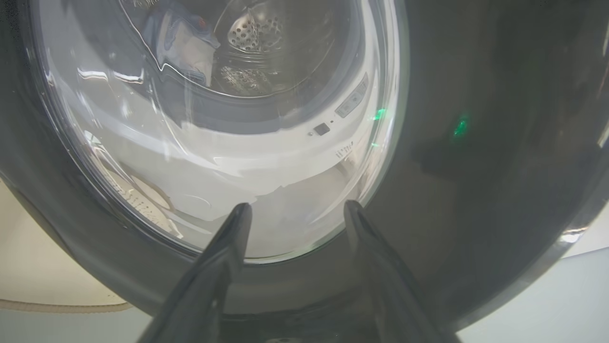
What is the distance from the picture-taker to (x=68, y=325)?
0.346m
